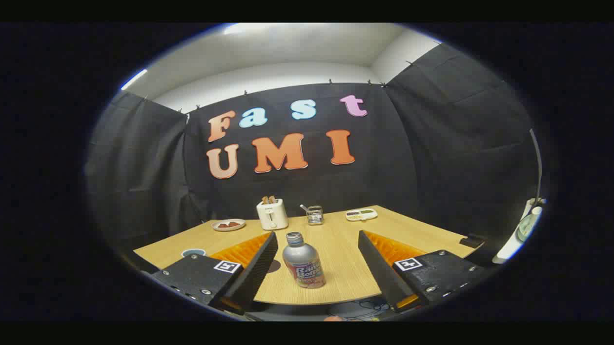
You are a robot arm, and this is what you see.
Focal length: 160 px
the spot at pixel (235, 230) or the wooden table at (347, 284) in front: wooden table at (347, 284)
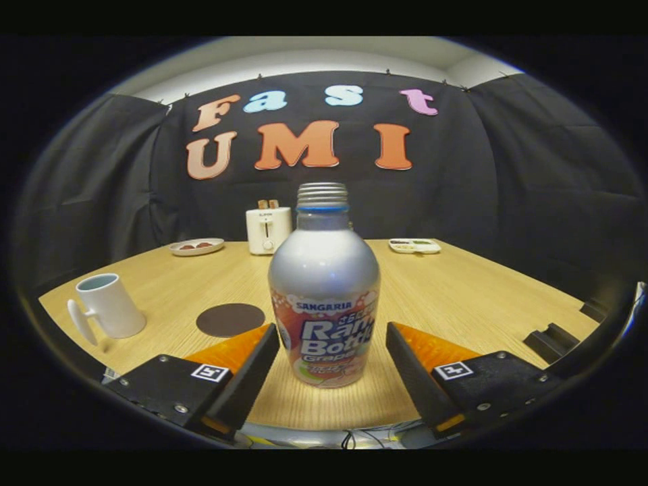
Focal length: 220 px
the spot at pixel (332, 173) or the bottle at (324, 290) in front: bottle at (324, 290)
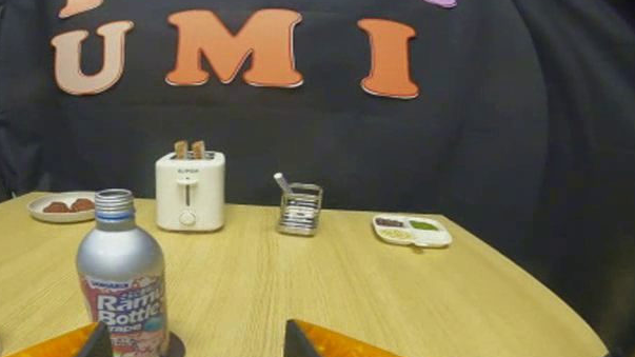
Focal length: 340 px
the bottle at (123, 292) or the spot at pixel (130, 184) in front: bottle at (123, 292)
